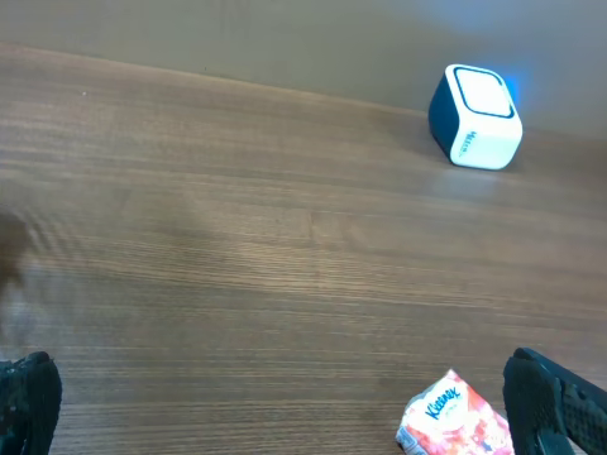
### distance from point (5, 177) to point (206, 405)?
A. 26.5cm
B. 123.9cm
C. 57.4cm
A

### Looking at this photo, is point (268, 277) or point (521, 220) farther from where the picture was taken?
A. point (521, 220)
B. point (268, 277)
A

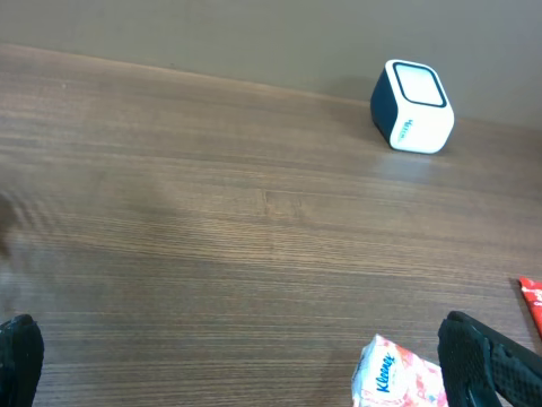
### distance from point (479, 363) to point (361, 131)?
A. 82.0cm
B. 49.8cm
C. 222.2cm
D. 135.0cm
B

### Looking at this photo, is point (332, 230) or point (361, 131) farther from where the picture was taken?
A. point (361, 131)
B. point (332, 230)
A

